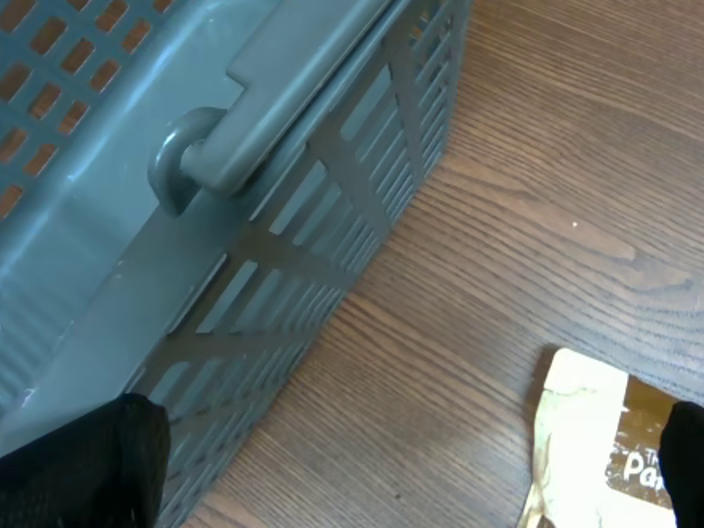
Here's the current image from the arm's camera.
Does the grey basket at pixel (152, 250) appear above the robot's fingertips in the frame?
Yes.

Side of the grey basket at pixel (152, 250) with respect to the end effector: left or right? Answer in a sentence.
In the photo, the grey basket at pixel (152, 250) is found to the left of the gripper.

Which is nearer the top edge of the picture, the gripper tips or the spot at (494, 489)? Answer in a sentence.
The gripper tips are nearer the top of the picture than the spot at (494, 489).

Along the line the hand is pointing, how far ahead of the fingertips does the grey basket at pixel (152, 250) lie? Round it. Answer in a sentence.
Measured along the approach axis, the fingertips are short of the grey basket at pixel (152, 250) by 3 centimeters.

